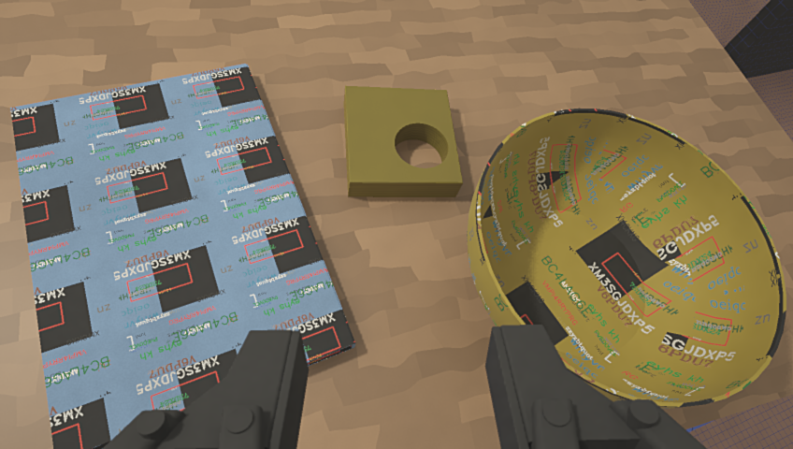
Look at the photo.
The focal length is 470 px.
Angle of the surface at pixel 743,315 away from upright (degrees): 12 deg
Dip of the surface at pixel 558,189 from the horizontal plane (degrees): 43 deg
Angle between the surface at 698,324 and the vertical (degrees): 33 deg
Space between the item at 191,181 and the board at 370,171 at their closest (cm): 3 centimetres
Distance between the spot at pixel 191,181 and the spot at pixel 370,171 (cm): 11 centimetres
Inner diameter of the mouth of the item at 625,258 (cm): 16 centimetres
